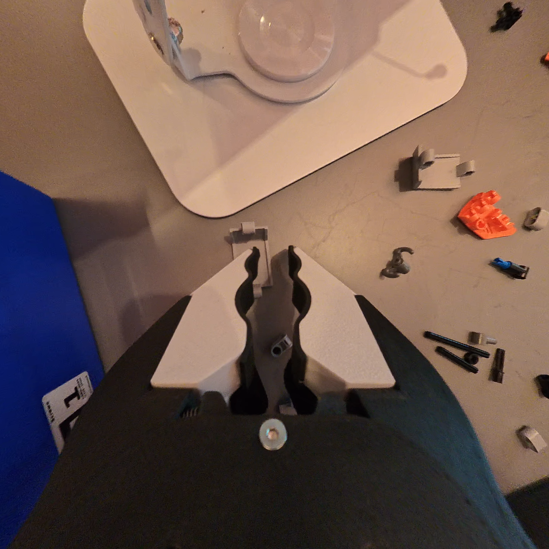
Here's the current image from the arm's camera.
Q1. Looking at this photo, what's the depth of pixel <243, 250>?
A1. 16.1 cm

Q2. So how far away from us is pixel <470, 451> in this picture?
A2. 5.0 cm

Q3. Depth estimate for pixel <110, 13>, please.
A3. 16.0 cm

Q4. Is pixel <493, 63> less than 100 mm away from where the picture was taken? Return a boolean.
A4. False

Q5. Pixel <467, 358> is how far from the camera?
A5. 16.7 cm

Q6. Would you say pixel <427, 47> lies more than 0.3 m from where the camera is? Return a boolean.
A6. False

